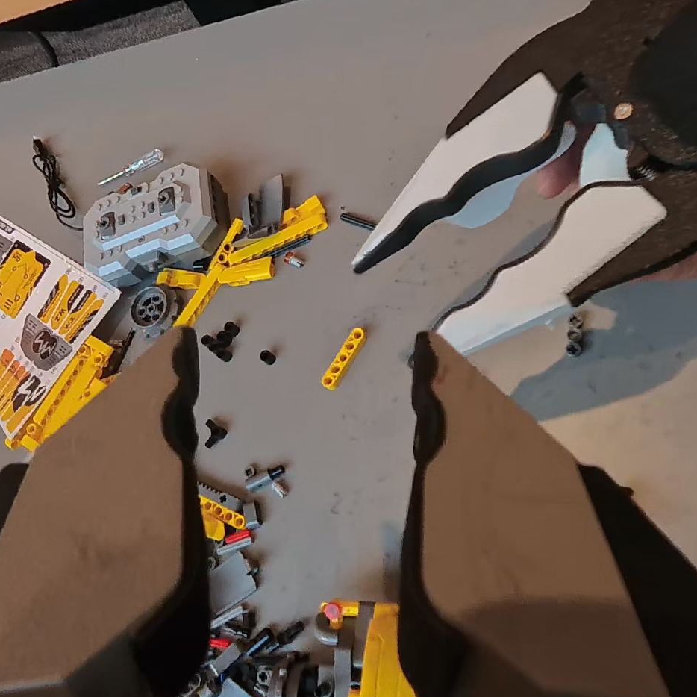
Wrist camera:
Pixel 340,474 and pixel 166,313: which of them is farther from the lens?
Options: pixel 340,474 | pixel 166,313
pixel 166,313
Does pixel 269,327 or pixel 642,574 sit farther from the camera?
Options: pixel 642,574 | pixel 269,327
pixel 269,327
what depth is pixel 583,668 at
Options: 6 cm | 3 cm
6 cm
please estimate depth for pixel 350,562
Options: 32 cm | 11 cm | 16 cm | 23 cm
32 cm
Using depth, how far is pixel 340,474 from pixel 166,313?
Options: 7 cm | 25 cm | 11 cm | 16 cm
16 cm
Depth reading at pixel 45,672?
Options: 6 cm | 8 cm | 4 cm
6 cm
